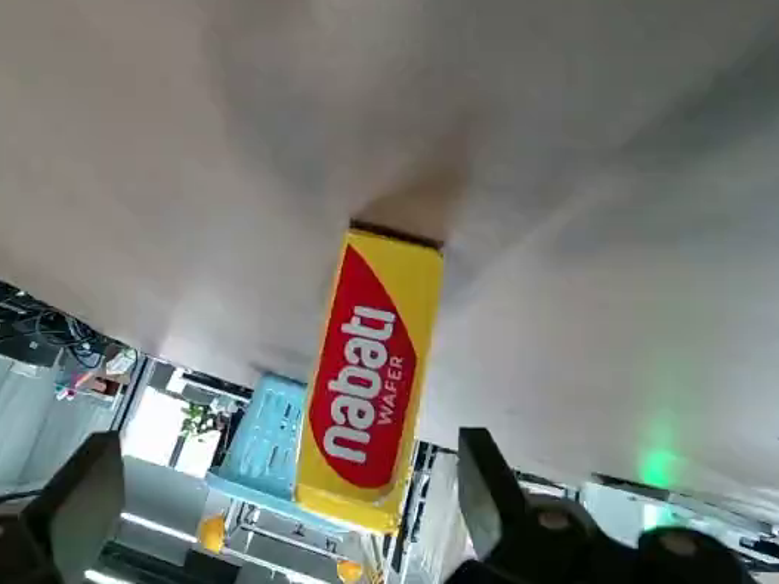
Is the box @ [370, 377] positioned less than 0.022 metres from the arm's fingertips?
Nope

